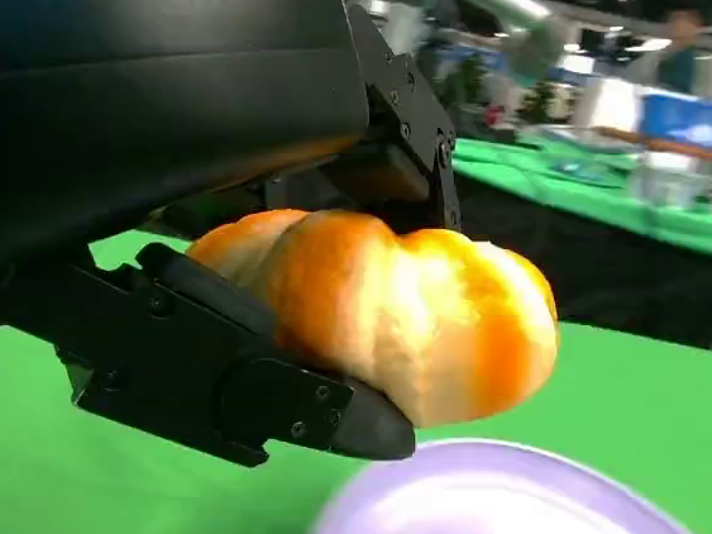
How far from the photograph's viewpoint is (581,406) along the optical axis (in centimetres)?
36.7

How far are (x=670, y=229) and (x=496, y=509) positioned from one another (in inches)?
28.81

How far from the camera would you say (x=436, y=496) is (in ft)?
0.810

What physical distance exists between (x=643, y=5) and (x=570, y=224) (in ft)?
11.215

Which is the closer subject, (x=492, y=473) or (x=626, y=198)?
(x=492, y=473)

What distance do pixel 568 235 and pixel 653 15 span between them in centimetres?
343.1

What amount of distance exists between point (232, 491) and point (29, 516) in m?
0.085

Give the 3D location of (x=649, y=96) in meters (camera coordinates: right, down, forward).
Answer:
(0.508, -0.296, 0.839)

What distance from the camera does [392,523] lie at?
0.758ft

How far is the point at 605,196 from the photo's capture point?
80.7 cm

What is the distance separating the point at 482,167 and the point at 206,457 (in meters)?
0.680

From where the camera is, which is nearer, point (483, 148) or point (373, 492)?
point (373, 492)

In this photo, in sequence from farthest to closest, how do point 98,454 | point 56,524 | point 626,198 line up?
point 626,198 > point 98,454 > point 56,524

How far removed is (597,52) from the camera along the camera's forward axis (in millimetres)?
3440

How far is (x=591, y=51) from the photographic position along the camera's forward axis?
11.300 ft

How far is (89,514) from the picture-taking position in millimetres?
224

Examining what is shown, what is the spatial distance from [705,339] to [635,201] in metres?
0.287

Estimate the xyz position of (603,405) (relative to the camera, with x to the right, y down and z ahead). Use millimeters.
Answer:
(192, 108, 374)

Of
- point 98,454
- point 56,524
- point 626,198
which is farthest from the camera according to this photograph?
point 626,198

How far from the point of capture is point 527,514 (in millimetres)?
247

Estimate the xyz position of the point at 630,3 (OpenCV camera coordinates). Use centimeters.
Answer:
(187.2, -180.9, 331.5)

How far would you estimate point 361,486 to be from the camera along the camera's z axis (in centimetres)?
23.2

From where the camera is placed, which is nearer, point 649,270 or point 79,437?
point 79,437
